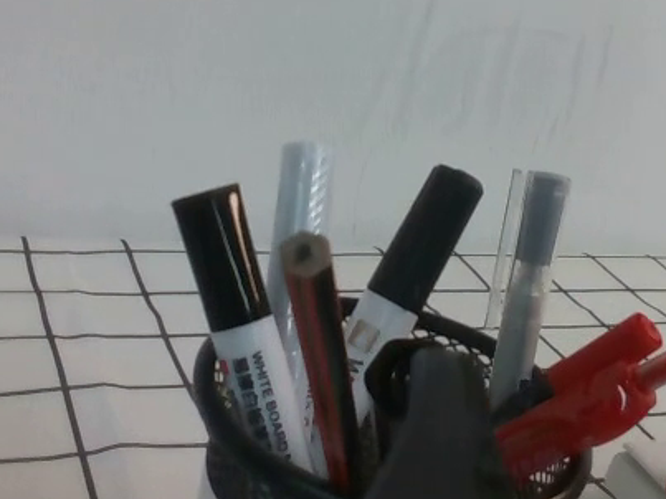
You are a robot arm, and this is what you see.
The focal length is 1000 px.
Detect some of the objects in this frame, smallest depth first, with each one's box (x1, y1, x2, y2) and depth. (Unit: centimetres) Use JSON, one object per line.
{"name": "whiteboard marker", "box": [172, 185, 311, 471], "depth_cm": 21.9}
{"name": "clear plastic pen", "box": [268, 140, 334, 476], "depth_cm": 23.8}
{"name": "clear plastic pen", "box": [489, 172, 570, 408], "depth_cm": 24.5}
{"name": "whiteboard marker", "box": [345, 165, 483, 423], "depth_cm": 25.6}

